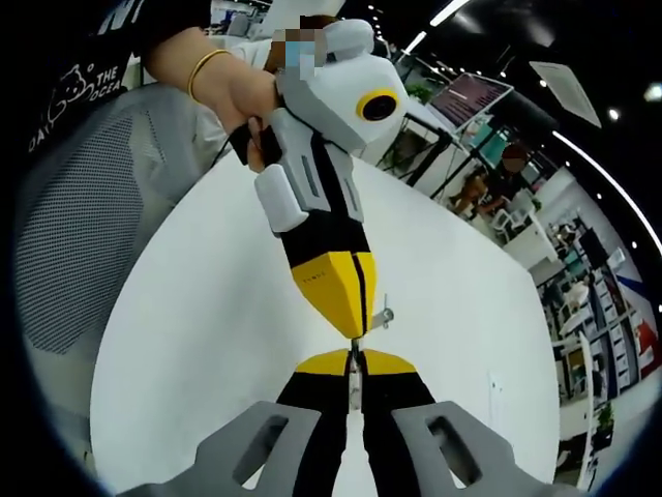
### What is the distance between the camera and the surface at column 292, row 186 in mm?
93

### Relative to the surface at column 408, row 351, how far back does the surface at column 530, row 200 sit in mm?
2371

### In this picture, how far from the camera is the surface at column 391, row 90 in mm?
101

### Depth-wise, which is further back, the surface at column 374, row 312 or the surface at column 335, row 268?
surface at column 374, row 312

